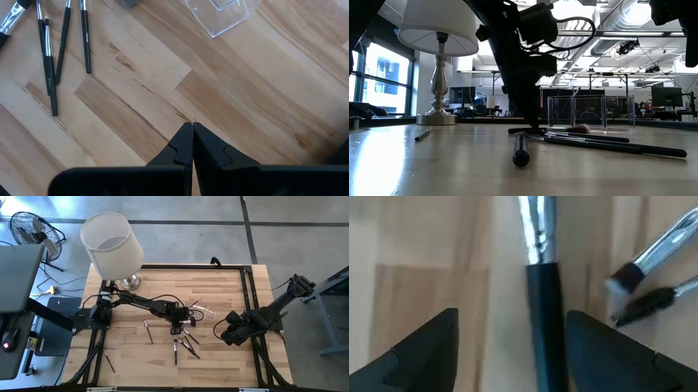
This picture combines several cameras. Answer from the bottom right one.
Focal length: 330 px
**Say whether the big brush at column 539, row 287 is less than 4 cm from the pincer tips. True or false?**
true

